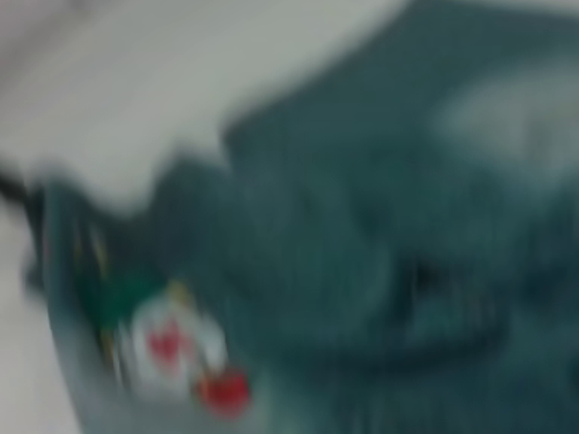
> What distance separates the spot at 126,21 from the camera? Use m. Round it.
0.78 meters
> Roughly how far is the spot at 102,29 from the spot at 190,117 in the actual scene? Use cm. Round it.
22 centimeters
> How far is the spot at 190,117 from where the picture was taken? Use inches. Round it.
24 inches
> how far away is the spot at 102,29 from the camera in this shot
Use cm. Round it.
79 centimeters
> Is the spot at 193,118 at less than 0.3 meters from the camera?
No
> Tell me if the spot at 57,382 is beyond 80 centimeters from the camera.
No
